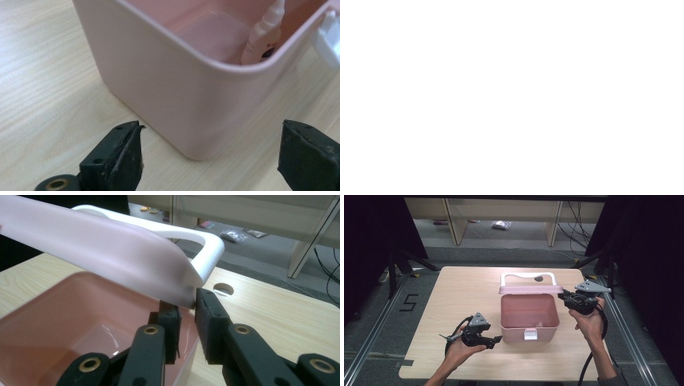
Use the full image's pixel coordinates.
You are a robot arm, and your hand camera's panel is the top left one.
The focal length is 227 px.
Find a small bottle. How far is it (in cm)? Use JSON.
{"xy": [265, 33], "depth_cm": 22.4}
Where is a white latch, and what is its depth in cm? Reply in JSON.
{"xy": [339, 38], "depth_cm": 14.2}
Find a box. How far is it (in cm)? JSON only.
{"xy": [172, 82], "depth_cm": 12.8}
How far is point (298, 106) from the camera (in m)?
0.254
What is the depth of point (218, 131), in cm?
15.6
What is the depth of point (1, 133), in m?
0.200
